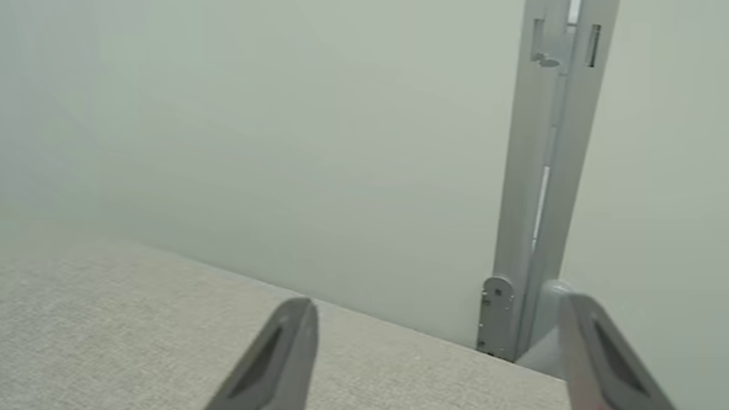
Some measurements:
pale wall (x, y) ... <243, 10>
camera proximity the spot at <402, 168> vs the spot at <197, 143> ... the spot at <402, 168>
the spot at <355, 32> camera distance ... 22in
